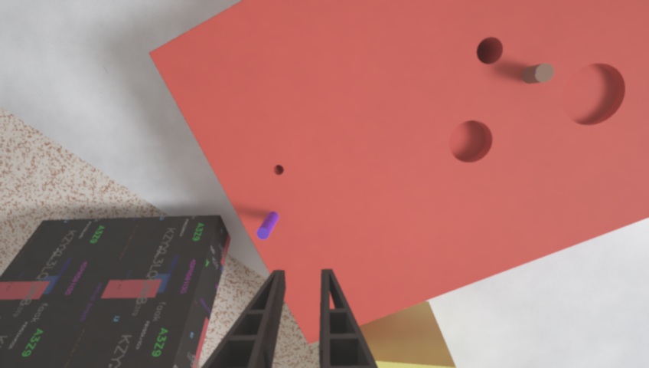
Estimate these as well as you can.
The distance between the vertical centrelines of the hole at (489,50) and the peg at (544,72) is 0.020 m.
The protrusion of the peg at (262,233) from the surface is 0.022 m.
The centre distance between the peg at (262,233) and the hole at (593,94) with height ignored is 0.151 m.
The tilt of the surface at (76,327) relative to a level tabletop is 58°.
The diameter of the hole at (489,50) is 0.011 m.
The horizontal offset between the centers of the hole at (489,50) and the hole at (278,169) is 0.105 m.
